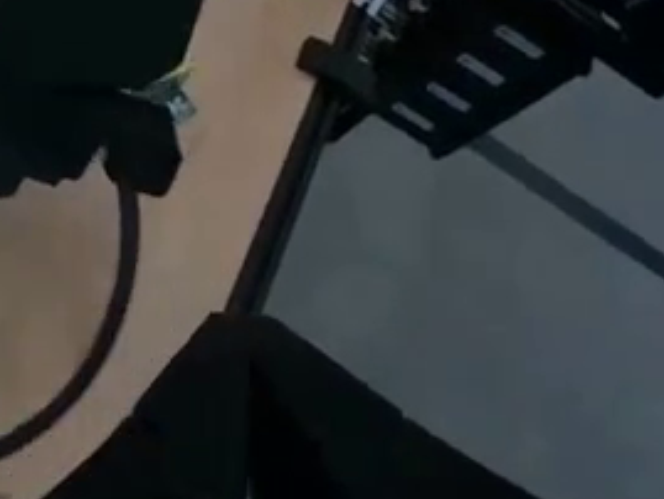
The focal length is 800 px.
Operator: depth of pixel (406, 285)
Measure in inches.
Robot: 66.9 inches
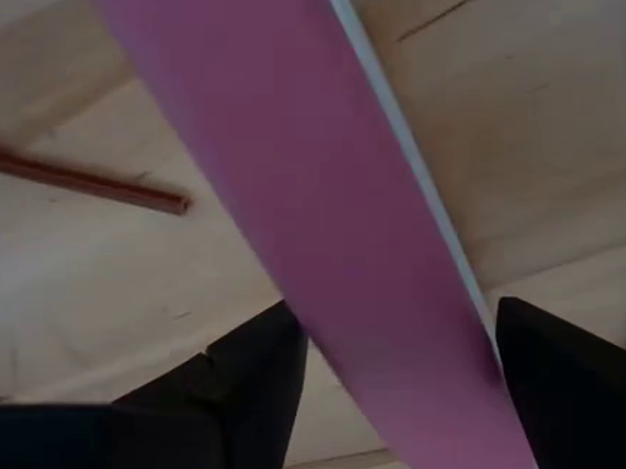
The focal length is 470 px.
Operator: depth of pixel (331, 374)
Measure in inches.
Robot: 7.3 inches
